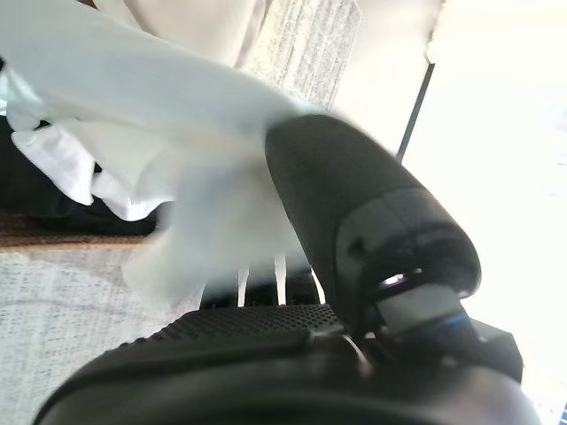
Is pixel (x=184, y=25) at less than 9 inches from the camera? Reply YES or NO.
NO
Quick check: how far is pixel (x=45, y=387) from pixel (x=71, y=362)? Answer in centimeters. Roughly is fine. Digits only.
8
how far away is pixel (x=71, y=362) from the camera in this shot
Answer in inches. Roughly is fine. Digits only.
31
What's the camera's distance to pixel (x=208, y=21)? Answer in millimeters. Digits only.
462
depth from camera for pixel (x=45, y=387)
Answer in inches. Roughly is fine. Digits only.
29
